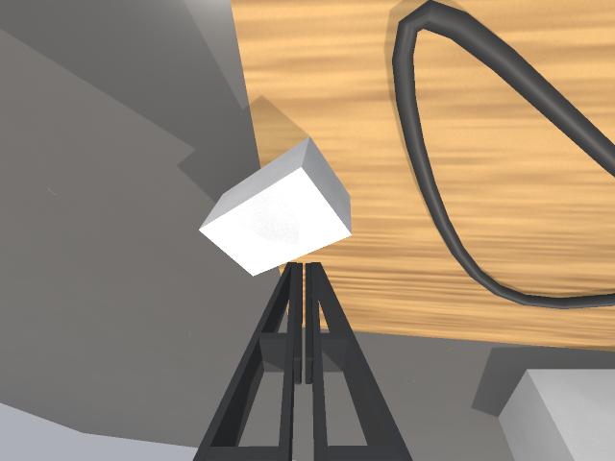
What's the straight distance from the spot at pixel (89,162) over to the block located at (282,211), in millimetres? Approximately 98 mm.
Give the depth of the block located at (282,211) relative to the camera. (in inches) Somewhere near 3.4 in.
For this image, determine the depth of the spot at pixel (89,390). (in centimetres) Close to 38.6 cm.
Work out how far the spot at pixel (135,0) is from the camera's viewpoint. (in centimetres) 7.5 cm, roughly.
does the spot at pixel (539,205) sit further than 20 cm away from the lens No.
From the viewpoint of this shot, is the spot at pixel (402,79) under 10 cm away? Yes.
